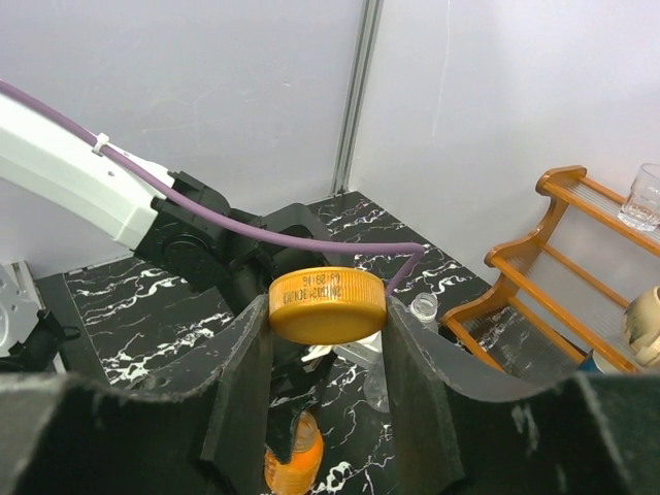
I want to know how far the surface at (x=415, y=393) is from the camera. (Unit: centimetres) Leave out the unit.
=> 6.2
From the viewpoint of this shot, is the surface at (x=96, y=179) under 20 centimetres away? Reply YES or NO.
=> NO
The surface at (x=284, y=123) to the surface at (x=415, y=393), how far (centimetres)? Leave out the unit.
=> 90.1
